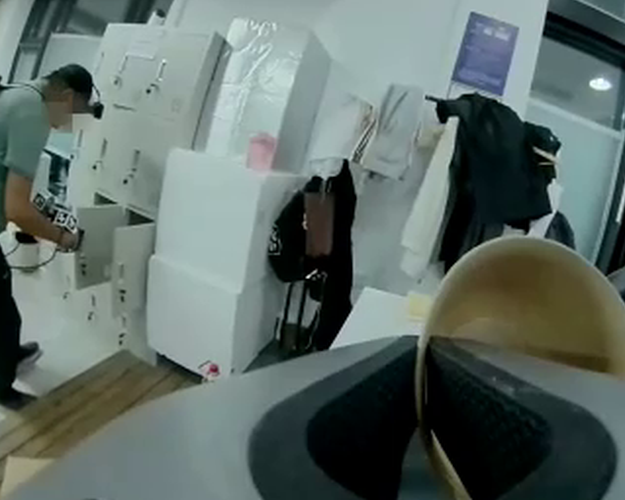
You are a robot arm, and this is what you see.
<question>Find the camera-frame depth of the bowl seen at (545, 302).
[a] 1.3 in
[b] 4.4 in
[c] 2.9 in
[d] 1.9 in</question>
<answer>b</answer>
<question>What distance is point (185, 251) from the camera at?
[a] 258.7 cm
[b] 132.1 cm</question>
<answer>b</answer>
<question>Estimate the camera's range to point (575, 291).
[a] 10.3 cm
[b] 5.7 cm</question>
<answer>a</answer>
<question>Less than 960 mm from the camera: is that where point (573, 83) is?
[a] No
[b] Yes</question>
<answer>a</answer>
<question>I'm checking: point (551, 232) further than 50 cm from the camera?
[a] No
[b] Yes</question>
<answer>b</answer>
